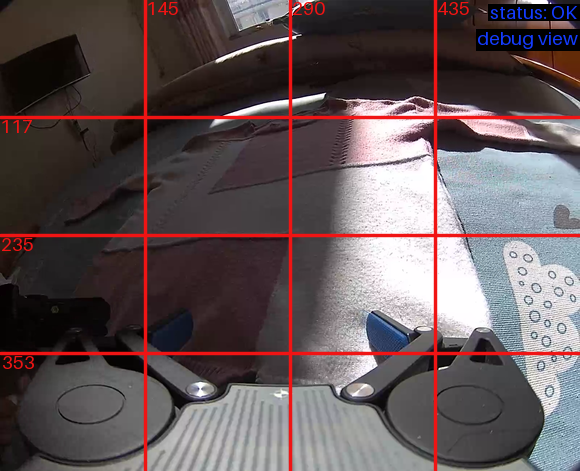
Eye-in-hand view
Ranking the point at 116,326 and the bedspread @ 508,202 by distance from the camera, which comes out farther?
The point at 116,326.
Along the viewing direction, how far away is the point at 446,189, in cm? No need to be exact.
21 centimeters.
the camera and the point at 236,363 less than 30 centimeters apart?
Yes.
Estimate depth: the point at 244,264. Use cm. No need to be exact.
23 centimeters.
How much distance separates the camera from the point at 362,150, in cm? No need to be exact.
31 centimeters.
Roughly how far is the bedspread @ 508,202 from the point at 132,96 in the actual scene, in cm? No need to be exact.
253 centimeters.
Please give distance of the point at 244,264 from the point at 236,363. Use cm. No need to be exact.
9 centimeters.
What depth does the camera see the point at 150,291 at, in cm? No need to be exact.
24 centimeters.
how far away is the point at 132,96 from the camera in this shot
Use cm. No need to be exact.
178 centimeters.
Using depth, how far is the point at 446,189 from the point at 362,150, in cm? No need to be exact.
12 centimeters.
